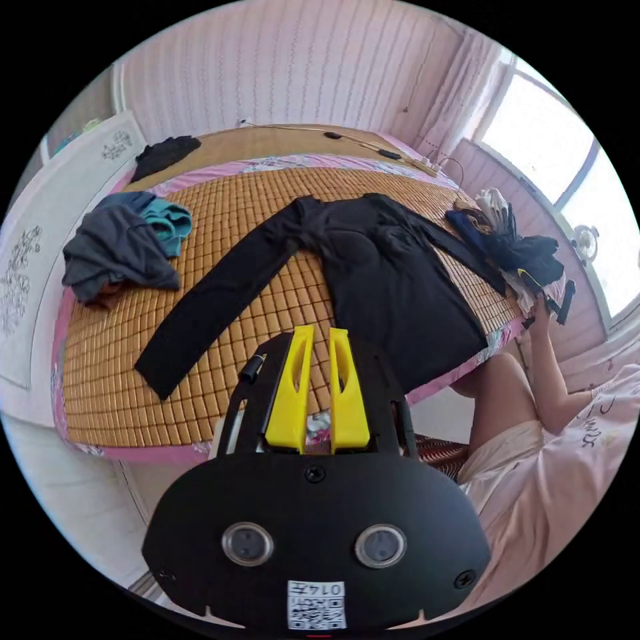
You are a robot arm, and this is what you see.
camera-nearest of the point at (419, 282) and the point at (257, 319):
point at (257, 319)
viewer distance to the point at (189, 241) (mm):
481
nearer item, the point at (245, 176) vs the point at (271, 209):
point at (271, 209)
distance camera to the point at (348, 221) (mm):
583
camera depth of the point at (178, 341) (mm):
363
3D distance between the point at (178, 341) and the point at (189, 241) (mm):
345
